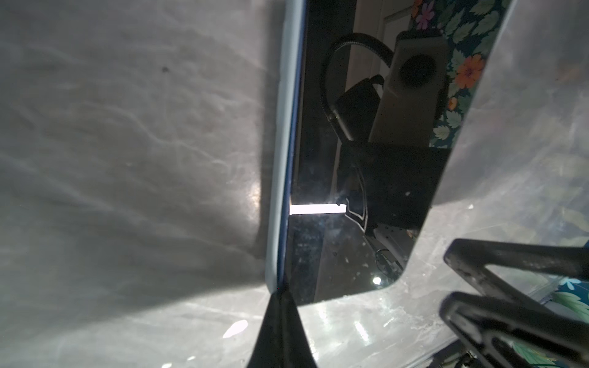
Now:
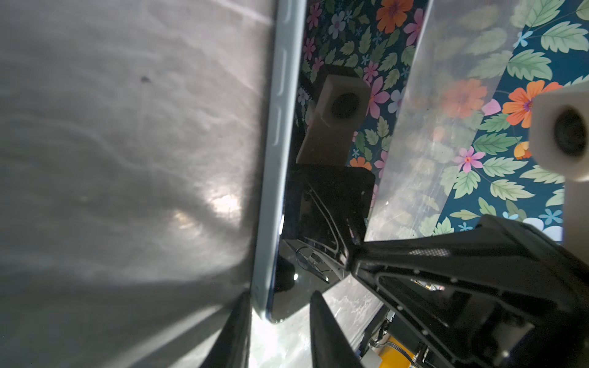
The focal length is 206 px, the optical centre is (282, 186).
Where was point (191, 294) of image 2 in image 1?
[216, 257]
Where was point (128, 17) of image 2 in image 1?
[149, 17]
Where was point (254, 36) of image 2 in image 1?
[264, 16]
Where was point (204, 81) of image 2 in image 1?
[215, 66]
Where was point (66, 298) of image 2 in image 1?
[122, 235]
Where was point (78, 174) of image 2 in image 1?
[123, 144]
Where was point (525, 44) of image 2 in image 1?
out of view
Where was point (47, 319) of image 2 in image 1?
[111, 247]
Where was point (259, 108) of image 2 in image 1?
[274, 89]
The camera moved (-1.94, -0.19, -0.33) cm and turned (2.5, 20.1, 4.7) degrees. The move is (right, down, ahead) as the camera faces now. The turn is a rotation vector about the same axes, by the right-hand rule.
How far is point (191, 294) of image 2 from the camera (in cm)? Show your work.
In image 1: (216, 257)
Lens distortion: small, but non-square pixels can throw off triangulation
Estimated depth ~ 7.1 cm
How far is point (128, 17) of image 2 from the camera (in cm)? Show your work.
In image 1: (149, 17)
Lens distortion: small, but non-square pixels can throw off triangulation
Estimated depth ~ 3.8 cm
